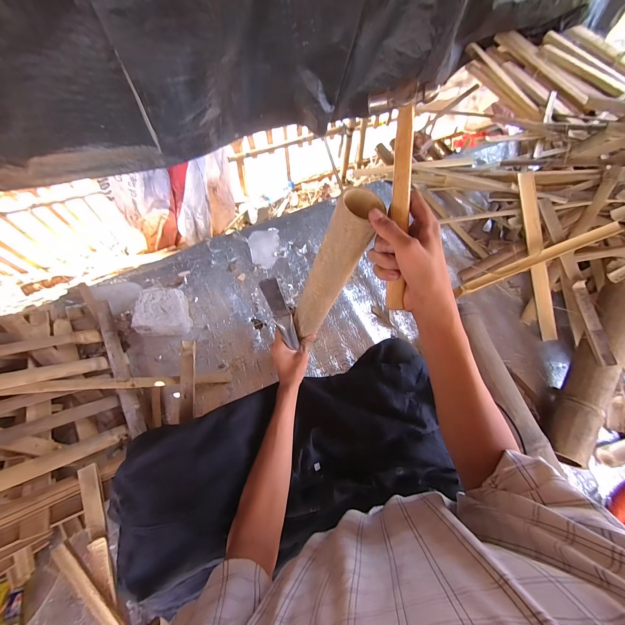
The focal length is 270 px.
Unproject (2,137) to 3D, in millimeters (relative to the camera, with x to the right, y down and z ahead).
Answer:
(-919, -519, 799)

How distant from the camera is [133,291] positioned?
810 millimetres

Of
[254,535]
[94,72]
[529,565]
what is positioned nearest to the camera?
[529,565]

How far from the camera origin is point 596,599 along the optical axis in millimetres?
173

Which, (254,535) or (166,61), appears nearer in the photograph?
(254,535)

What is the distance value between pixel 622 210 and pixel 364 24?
1.034 m

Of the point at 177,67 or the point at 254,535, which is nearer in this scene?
the point at 254,535

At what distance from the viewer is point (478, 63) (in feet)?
4.386

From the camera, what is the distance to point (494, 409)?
0.345 m

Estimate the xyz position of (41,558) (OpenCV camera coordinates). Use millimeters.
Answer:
(-518, 472, 516)

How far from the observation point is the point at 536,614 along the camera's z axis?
0.170 m

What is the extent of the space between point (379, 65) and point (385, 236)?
4.085ft

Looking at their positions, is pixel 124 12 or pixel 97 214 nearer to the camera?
pixel 124 12

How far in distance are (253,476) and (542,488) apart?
40.6 cm

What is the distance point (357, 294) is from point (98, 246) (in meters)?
1.492

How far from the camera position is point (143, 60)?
0.732 m

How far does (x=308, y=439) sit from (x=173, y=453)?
244 mm

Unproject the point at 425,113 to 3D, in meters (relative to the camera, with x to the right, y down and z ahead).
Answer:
(0.690, -1.212, 1.641)

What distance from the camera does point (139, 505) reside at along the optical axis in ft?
1.352

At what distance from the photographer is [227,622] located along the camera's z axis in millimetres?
261

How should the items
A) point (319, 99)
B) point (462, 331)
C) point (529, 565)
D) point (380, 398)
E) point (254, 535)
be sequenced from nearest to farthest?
1. point (529, 565)
2. point (462, 331)
3. point (254, 535)
4. point (380, 398)
5. point (319, 99)

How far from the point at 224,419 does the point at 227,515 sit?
0.155m

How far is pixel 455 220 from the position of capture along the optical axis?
3.301 ft
